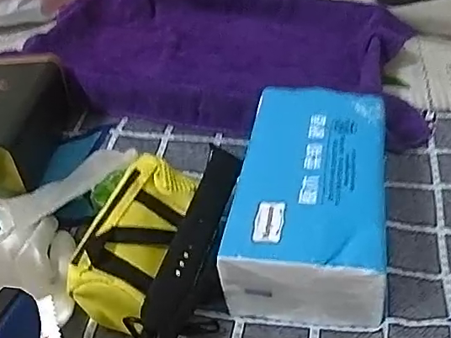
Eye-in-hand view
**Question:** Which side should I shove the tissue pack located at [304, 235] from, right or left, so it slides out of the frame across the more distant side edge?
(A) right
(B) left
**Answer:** (A)

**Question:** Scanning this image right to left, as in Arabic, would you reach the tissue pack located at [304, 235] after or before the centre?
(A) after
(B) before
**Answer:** (B)

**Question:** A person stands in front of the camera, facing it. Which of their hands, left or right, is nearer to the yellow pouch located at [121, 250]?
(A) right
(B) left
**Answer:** (A)

